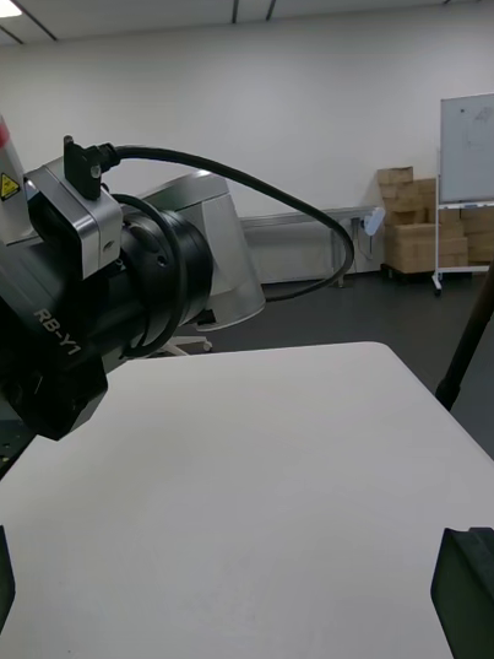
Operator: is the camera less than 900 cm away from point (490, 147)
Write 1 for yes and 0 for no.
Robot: 1
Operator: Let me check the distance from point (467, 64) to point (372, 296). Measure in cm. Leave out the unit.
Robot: 263
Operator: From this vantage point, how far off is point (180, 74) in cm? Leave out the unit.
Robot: 496
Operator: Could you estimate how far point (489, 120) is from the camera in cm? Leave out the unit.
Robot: 429
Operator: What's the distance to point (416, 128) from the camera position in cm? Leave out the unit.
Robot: 505
